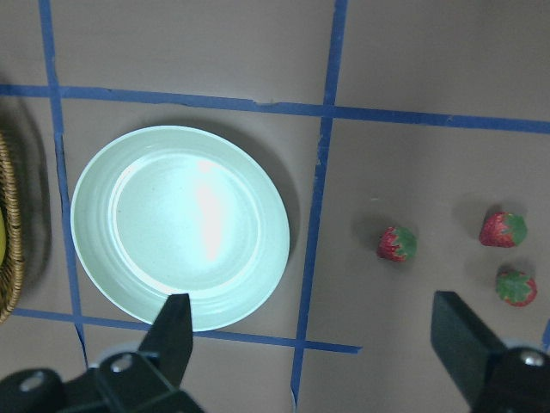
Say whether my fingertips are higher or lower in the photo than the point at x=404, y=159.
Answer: lower
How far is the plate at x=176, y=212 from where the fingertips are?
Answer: 0.238m
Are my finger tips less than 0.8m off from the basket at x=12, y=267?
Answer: yes
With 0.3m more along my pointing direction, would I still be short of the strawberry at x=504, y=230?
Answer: no
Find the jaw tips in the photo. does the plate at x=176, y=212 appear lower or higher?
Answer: higher
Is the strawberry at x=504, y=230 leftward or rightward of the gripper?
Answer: right
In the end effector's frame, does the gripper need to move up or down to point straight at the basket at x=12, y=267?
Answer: down
